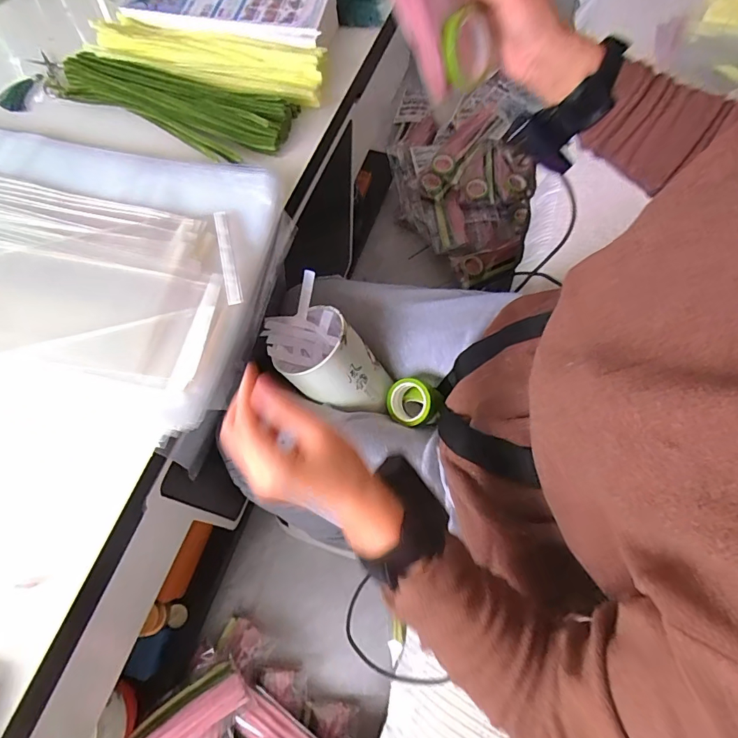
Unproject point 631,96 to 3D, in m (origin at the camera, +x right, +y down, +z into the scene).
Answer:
(0.230, -0.241, 0.405)

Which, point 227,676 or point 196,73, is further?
point 227,676

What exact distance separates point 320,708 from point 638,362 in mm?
812

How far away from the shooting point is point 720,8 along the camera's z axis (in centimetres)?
98.5

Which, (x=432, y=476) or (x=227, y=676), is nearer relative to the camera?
(x=432, y=476)

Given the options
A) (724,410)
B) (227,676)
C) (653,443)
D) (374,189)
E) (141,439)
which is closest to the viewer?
(724,410)

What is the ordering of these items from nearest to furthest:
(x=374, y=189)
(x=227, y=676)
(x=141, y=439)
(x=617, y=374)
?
1. (x=617, y=374)
2. (x=141, y=439)
3. (x=227, y=676)
4. (x=374, y=189)

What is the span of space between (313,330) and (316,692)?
0.656 meters

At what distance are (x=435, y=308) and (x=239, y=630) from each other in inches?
27.08

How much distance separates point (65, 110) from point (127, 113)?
0.092 meters

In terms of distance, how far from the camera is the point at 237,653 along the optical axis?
2.543ft

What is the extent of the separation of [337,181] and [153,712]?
984 mm

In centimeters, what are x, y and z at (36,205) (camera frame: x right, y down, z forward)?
(-37.6, -18.4, 46.7)

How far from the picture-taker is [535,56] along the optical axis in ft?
1.322

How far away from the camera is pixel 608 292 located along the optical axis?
0.306 meters

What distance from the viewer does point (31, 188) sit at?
0.480m

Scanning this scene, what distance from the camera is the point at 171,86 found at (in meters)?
0.537

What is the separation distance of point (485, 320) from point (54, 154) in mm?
566

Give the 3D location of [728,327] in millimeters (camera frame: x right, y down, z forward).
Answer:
(171, -20, 223)

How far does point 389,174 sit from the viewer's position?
1202 millimetres

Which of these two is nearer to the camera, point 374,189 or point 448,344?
point 448,344

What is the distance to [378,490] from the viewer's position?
301mm

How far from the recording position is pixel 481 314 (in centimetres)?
57.2
